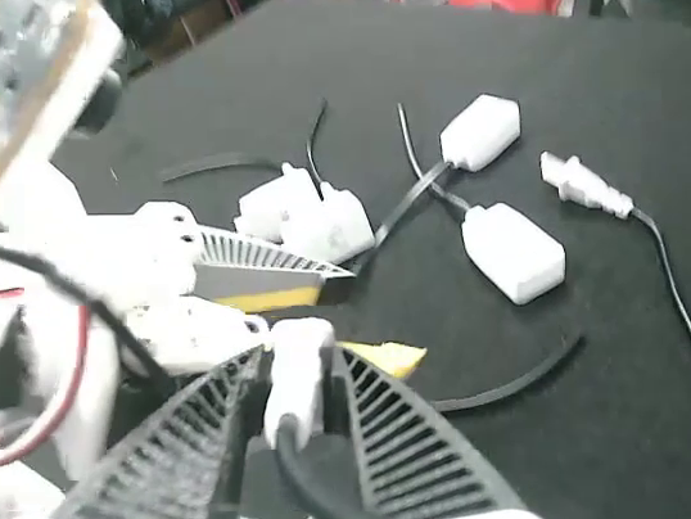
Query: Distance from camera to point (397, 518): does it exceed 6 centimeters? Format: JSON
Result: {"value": true}
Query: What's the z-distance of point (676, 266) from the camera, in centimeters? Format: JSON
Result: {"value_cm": 28}
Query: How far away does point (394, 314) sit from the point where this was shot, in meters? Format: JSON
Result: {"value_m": 0.31}
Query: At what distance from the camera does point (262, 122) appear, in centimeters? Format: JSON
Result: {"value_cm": 48}
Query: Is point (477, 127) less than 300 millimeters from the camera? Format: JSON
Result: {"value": false}
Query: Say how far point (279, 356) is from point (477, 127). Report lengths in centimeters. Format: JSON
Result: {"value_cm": 28}
